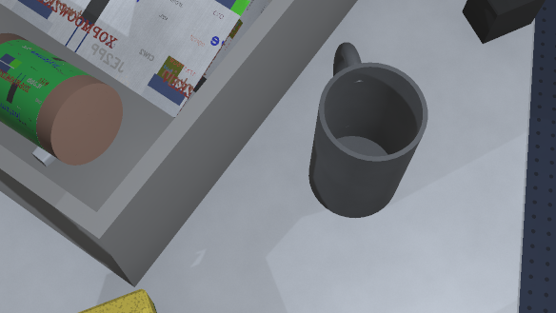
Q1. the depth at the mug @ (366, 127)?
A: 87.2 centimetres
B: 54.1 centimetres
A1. B

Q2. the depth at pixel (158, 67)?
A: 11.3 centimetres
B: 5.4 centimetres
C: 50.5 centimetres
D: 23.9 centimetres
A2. C

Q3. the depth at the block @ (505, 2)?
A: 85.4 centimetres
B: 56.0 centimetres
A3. B

